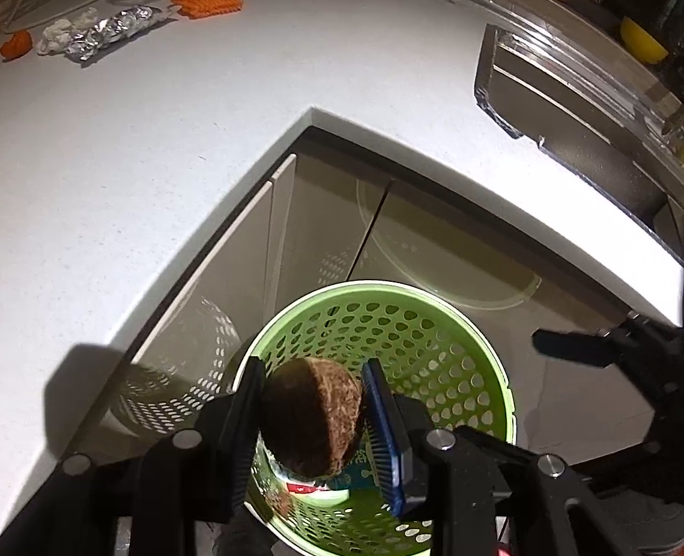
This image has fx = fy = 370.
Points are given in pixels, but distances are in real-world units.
Estimate the distance that separates the spot at pixel x=496, y=219 and the spot at pixel x=420, y=341. Tell me briefly.

roughly 194 millimeters

In this image, is the spot at pixel x=161, y=61 over 200 millimeters away from the camera?

yep

Can you tell me which is farther away, the spot at pixel x=496, y=219 or the spot at pixel x=553, y=344? Tell me briefly.

The spot at pixel x=496, y=219 is further away.

